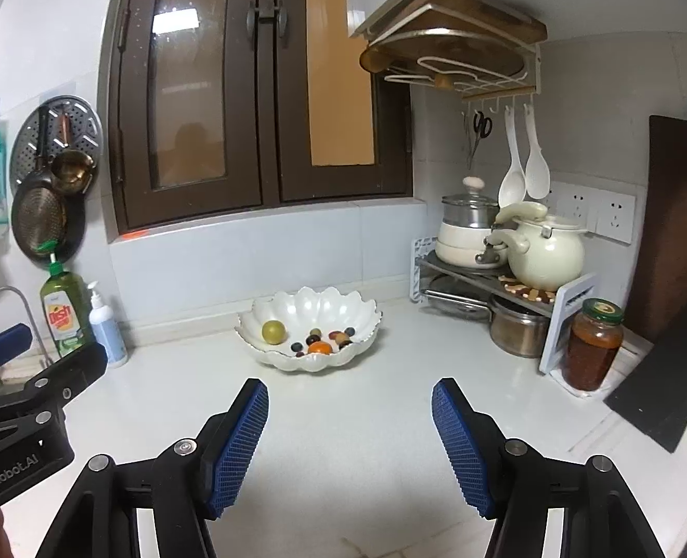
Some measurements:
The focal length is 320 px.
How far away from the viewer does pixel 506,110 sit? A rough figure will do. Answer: 532 mm
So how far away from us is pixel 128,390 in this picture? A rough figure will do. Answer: 486 mm
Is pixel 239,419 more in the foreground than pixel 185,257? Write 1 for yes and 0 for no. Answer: 1
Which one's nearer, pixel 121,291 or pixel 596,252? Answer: Pixel 596,252
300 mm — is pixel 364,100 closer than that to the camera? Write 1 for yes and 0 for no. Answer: 0
